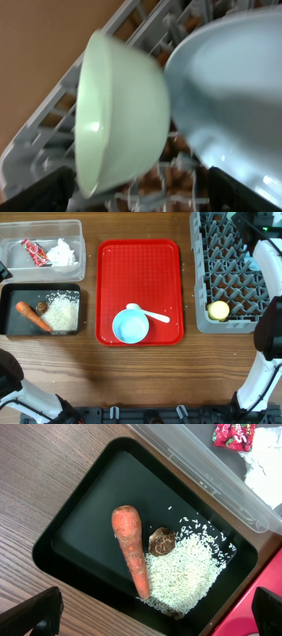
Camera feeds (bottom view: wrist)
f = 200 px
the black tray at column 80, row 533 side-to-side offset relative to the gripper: 10.8 cm left.
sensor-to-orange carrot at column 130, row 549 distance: 25.9 cm.
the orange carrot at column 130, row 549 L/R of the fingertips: Left.
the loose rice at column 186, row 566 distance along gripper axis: 18.5 cm.
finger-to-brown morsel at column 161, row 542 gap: 17.9 cm.
